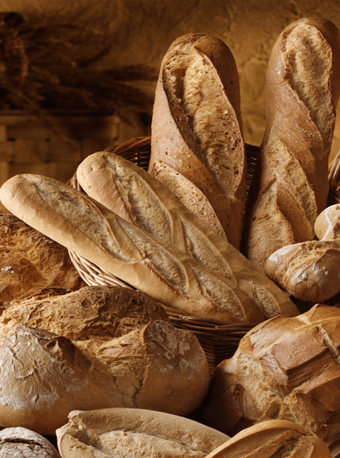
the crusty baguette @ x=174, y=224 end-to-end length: 340 mm
